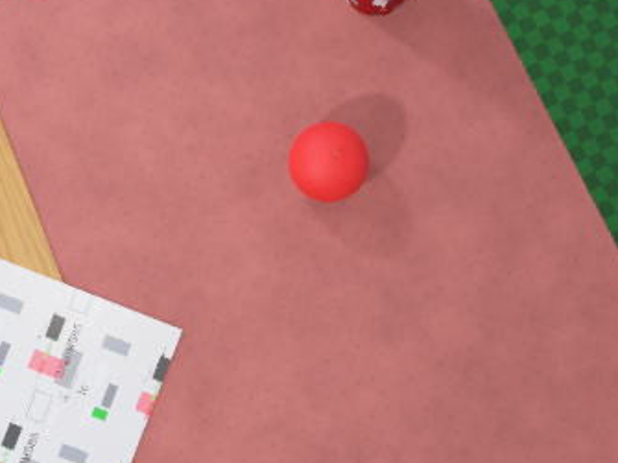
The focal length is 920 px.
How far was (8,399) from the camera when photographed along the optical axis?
2.824 ft

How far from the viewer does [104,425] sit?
2.856ft

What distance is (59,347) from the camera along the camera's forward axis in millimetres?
872

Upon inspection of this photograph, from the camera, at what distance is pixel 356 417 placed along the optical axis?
0.91 m

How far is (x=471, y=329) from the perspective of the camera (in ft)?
3.05

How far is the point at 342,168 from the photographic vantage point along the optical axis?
33.74 inches

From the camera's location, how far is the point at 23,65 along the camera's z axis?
35.33 inches

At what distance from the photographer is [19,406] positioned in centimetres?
86.1

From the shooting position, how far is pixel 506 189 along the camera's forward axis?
0.95 meters
